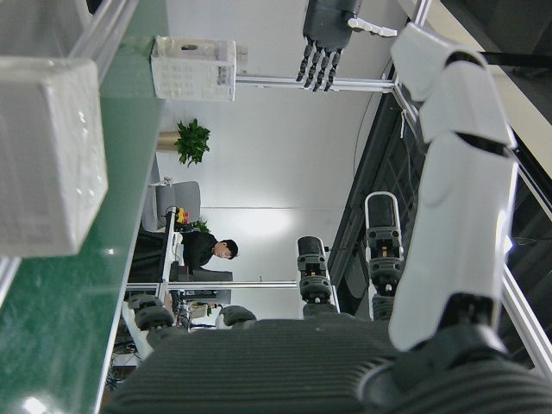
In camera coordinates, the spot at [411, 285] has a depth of 12.9 cm.
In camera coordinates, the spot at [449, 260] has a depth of 12.1 cm.
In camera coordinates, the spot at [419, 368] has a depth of 10.2 cm.
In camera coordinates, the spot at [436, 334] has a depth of 11.1 cm.
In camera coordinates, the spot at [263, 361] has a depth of 10.5 cm.
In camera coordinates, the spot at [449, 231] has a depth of 12.4 cm.
